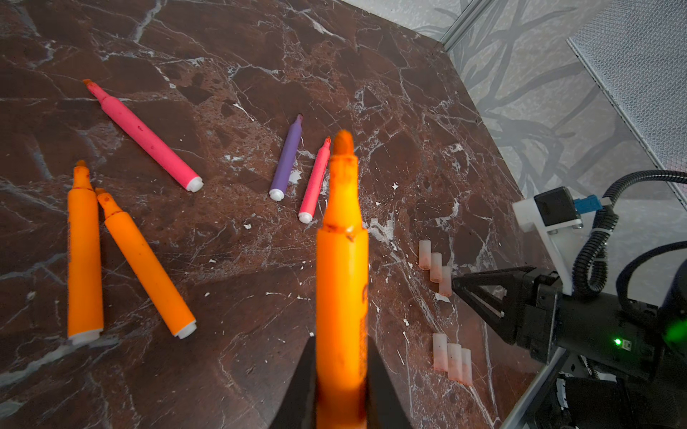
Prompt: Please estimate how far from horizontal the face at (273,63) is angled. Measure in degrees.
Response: roughly 0 degrees

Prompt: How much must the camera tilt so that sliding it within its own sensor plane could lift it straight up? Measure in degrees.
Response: roughly 52 degrees

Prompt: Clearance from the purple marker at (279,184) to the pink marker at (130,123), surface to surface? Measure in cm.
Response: roughly 5.9 cm

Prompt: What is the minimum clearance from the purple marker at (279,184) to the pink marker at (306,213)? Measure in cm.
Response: roughly 2.1 cm

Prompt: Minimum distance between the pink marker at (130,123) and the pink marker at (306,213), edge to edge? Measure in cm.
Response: roughly 9.1 cm

